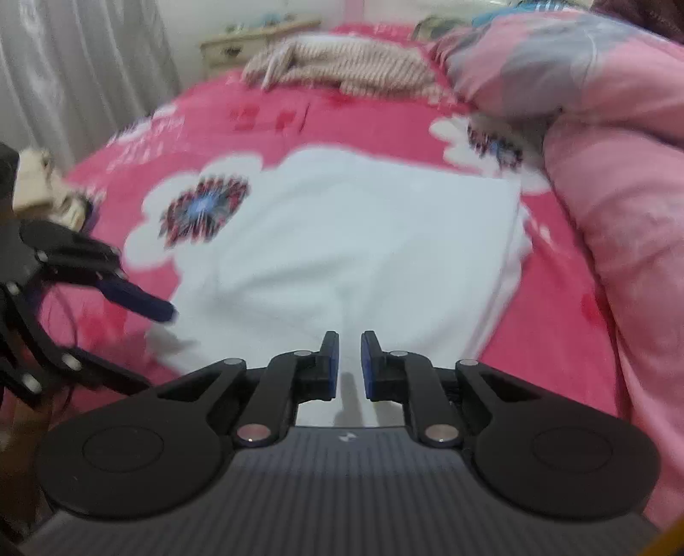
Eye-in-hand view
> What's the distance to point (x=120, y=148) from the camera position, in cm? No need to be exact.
~54 cm
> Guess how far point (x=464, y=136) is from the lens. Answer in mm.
~448 mm
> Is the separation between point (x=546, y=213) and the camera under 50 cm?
yes
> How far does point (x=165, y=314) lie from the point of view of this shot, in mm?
~190 mm
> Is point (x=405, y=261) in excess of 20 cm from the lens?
yes
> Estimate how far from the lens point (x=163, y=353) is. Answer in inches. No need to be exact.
~9 in
